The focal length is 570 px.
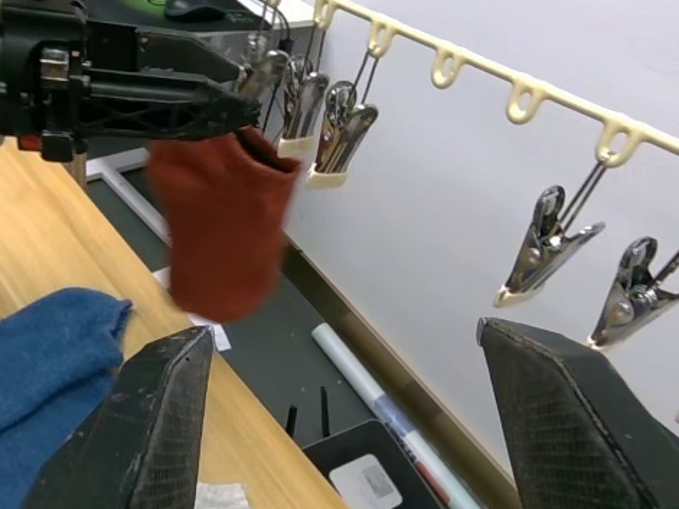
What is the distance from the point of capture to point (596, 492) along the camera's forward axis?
68mm

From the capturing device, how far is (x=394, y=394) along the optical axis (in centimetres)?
125.6

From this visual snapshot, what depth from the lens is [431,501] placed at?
105.1 centimetres

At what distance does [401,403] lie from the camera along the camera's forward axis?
1.25m

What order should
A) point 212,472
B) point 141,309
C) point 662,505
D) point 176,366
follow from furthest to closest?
1. point 141,309
2. point 212,472
3. point 176,366
4. point 662,505

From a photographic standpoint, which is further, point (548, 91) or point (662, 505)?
point (548, 91)

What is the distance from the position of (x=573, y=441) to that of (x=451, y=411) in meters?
1.19

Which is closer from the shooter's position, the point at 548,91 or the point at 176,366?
the point at 176,366

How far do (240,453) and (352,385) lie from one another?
2.844ft

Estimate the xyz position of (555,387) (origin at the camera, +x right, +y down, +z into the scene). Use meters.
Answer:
(0.030, 0.018, 0.079)

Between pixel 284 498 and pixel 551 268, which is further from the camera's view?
pixel 284 498

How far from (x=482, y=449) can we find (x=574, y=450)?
1.17m

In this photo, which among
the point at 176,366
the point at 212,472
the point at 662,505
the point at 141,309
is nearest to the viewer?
the point at 662,505

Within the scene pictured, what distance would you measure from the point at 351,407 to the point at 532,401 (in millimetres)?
1151

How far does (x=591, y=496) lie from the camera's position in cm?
6.9

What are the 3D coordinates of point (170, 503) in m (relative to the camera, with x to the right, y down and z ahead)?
(-0.023, 0.033, 0.073)

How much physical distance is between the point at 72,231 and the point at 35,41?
1.034ft

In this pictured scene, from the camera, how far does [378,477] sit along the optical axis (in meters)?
1.05

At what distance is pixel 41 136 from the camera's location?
0.23 meters

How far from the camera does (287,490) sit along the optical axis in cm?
37.1

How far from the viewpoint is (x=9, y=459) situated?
32.0cm

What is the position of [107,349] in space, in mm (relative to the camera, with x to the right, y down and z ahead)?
(-167, 68, 393)

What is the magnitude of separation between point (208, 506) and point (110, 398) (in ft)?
1.02
